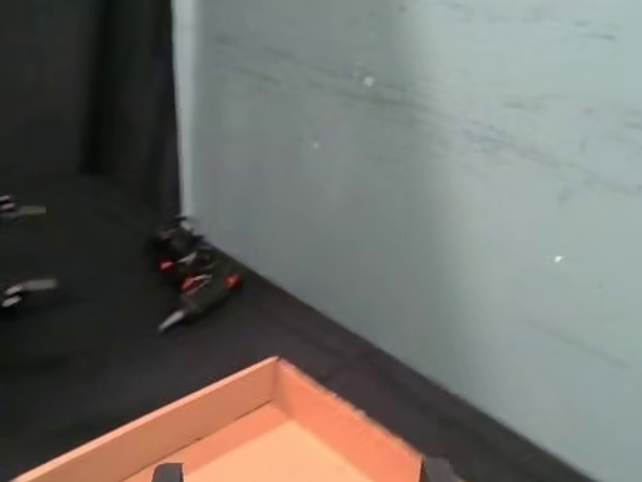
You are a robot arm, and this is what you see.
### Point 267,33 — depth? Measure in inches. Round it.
Roughly 38 in.

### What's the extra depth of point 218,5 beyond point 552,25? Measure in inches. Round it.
Roughly 15 in.

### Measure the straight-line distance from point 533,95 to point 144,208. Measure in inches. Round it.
Roughly 19 in.

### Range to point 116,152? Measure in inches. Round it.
Roughly 41 in.

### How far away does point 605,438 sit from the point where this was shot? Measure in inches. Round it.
Roughly 28 in.

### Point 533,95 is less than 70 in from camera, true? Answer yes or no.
Yes.

